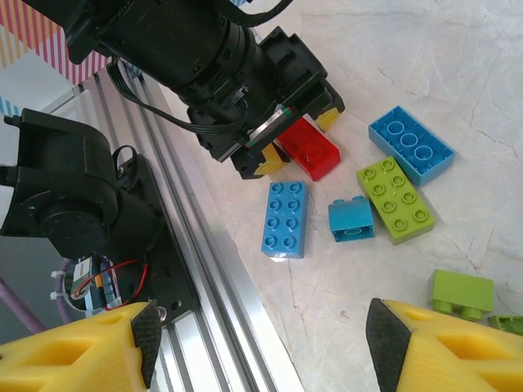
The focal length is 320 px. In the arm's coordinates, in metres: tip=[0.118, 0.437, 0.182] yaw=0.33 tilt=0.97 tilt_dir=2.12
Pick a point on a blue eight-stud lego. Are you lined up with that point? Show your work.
Blue eight-stud lego: pixel (285, 219)
Spot straight below the gripper: (333, 344)
Error right in the image: about -0.028 m
Error up in the image: about 0.095 m
Image right, in the arm's axes = (cos(yaw), sin(yaw)) = (cos(0.33), sin(0.33)) = (0.946, 0.324)
Image up, in the arm's axes = (-sin(yaw), cos(yaw)) = (-0.324, 0.946)
Move = error right * image right + error up * image up = -0.028 * (0.946, 0.324) + 0.095 * (-0.324, 0.946) = (-0.057, 0.081) m
Goal = tip + move = (0.118, 0.437) + (-0.057, 0.081) = (0.061, 0.518) m
Distance to move = sqrt((-0.057)^2 + 0.081^2) = 0.099 m
Lined up (within 0.02 m)? 0.099 >= 0.02, so no
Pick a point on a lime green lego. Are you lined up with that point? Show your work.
Lime green lego: pixel (394, 201)
Spot straight below the gripper: (333, 344)
Error right in the image: about 0.060 m
Error up in the image: about 0.098 m
Image right, in the arm's axes = (cos(yaw), sin(yaw)) = (cos(0.33), sin(0.33)) = (0.946, 0.324)
Image up, in the arm's axes = (-sin(yaw), cos(yaw)) = (-0.324, 0.946)
Move = error right * image right + error up * image up = 0.060 * (0.946, 0.324) + 0.098 * (-0.324, 0.946) = (0.025, 0.112) m
Goal = tip + move = (0.118, 0.437) + (0.025, 0.112) = (0.143, 0.549) m
Distance to move = sqrt(0.025^2 + 0.112^2) = 0.115 m
Lined up (within 0.02 m)? 0.115 >= 0.02, so no
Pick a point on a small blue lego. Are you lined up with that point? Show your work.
Small blue lego: pixel (352, 221)
Spot straight below the gripper: (333, 344)
Error right in the image: about 0.027 m
Error up in the image: about 0.082 m
Image right, in the arm's axes = (cos(yaw), sin(yaw)) = (cos(0.33), sin(0.33)) = (0.946, 0.324)
Image up, in the arm's axes = (-sin(yaw), cos(yaw)) = (-0.324, 0.946)
Move = error right * image right + error up * image up = 0.027 * (0.946, 0.324) + 0.082 * (-0.324, 0.946) = (-0.001, 0.086) m
Goal = tip + move = (0.118, 0.437) + (-0.001, 0.086) = (0.117, 0.523) m
Distance to move = sqrt((-0.001)^2 + 0.086^2) = 0.086 m
Lined up (within 0.02 m)? 0.086 >= 0.02, so no
